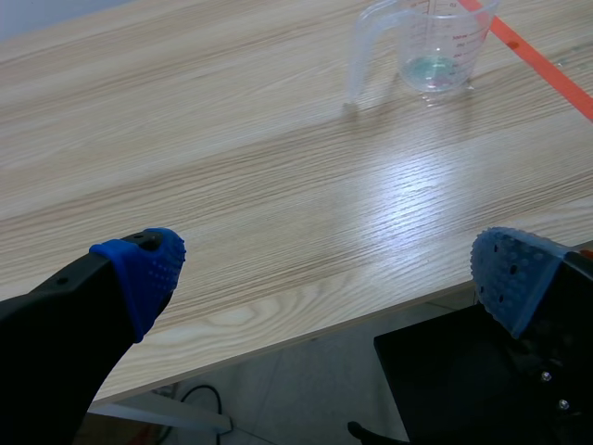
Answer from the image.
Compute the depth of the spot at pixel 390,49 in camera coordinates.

Around 41.3 cm.

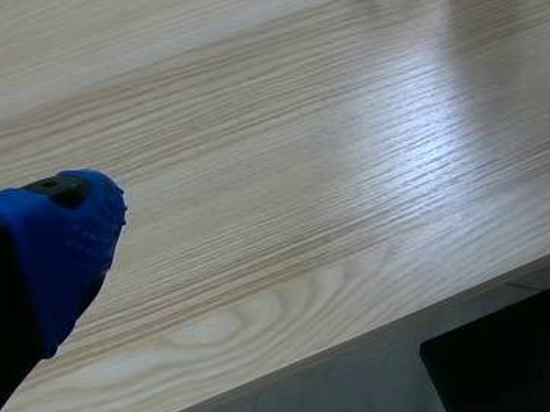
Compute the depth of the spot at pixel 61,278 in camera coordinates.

Around 9.9 cm.

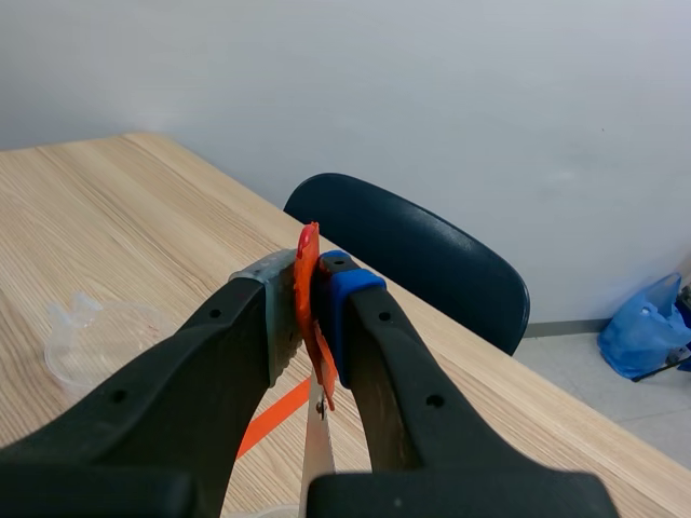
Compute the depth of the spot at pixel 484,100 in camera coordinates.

Around 101.3 cm.

